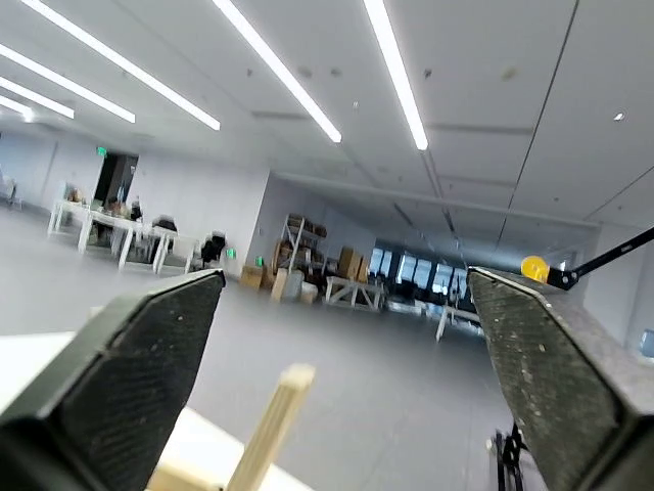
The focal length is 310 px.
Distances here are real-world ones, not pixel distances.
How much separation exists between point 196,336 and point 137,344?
25 mm

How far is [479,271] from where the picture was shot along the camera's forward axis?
9.4cm

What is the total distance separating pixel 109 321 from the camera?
5.9cm

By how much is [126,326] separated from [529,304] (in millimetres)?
83

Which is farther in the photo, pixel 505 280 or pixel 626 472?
pixel 505 280

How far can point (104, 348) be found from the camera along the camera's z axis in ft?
0.172

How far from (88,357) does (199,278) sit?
0.038 meters

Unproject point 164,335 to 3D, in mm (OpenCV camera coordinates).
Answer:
(-38, 16, 68)

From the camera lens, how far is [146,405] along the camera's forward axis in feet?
0.205

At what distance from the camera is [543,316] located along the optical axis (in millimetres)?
65

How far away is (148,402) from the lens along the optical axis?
0.207ft

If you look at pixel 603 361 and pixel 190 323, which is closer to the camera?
pixel 603 361

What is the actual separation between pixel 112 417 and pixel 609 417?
0.265ft

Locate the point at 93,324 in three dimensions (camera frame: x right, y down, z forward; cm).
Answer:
(-4.7, 1.2, 5.9)

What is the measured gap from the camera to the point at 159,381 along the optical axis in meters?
0.067

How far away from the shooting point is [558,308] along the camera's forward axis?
6.3 cm

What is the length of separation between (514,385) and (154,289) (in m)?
0.087

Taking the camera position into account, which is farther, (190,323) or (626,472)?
(190,323)

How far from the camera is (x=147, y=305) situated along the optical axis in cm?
6.4

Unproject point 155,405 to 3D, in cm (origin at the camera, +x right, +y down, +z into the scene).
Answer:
(-3.8, 3.0, 6.6)
